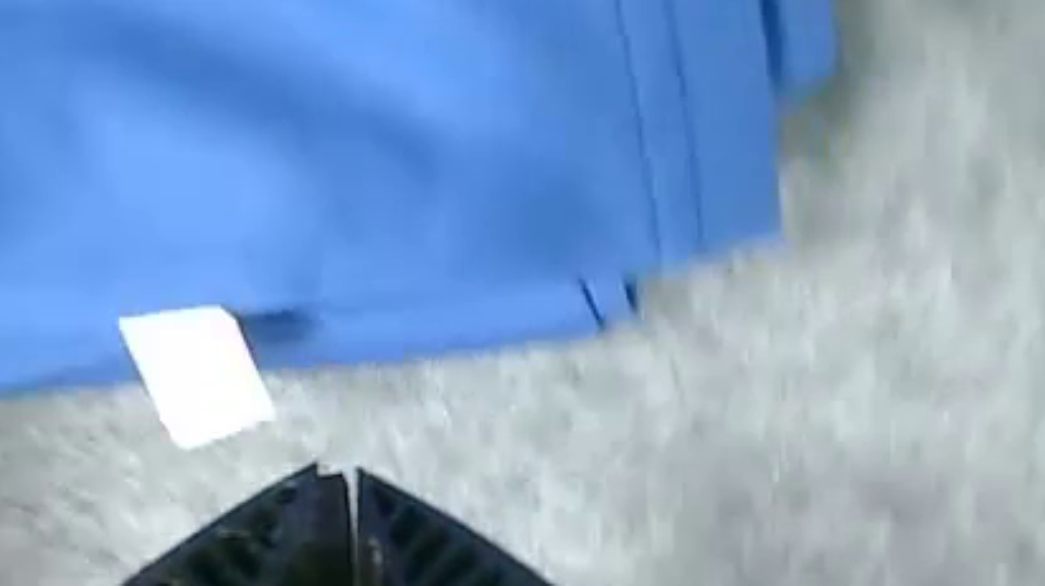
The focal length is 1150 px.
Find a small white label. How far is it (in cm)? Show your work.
Pixel: (194, 374)
Endpoints: (171, 310), (227, 438)
Span in the image = √((227 - 171)² + (438 - 310)²) = 140 px
Actual span ≈ 2.0 cm
Depth = focal length · actual span / span in the image = 1150 · 2.0 / 140 = 16.4 cm
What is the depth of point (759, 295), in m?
0.171
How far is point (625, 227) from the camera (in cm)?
16.0
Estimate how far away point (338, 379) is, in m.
0.184
